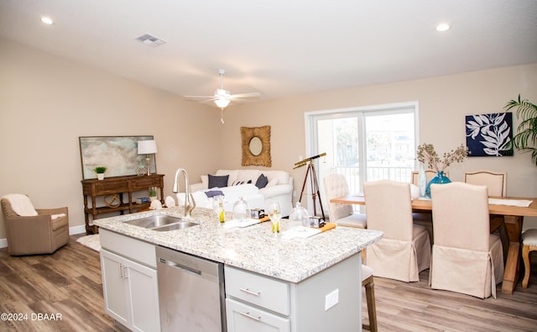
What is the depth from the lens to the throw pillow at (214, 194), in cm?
496.1
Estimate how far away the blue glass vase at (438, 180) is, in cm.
382.8
